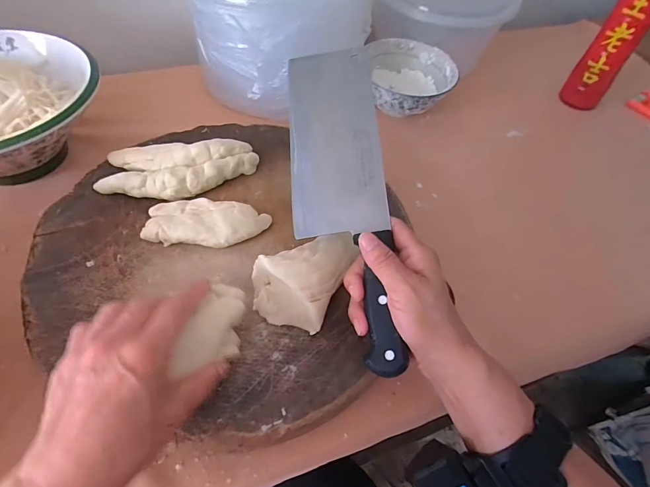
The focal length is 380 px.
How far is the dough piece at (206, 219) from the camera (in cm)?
36.4
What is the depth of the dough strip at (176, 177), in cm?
39.0
